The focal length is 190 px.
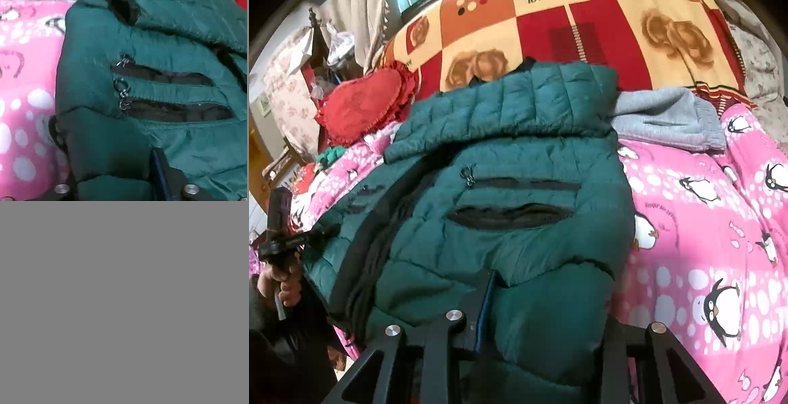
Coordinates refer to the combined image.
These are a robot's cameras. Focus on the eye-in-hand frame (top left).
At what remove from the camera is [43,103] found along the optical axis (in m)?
0.127

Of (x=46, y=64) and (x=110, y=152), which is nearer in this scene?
(x=110, y=152)

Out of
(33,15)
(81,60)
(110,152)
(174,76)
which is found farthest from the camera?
(33,15)

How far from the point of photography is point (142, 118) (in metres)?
0.130

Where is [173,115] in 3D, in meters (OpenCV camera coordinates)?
(0.037, 0.011, 0.140)

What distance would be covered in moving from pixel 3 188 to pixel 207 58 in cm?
24.7

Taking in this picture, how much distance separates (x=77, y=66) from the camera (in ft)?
0.465

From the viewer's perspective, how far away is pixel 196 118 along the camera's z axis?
5.67 inches

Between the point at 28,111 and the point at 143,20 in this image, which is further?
the point at 143,20

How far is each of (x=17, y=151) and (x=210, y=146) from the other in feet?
0.437

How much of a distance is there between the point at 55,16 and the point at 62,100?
16.0cm

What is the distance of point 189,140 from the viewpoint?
127 millimetres

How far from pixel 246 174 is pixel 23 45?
239mm

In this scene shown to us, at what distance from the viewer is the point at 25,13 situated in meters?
0.234

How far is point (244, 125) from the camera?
0.151 metres

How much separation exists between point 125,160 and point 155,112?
0.050 meters

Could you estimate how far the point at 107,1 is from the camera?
23.5 centimetres

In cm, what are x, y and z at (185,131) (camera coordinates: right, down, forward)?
(4.5, 2.2, 13.1)

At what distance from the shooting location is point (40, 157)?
0.105 metres

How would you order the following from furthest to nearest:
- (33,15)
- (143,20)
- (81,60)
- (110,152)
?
1. (33,15)
2. (143,20)
3. (81,60)
4. (110,152)

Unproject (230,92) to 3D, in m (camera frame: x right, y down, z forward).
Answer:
(0.117, -0.010, 0.183)

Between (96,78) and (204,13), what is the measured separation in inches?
9.12

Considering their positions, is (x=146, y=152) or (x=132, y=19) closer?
(x=146, y=152)
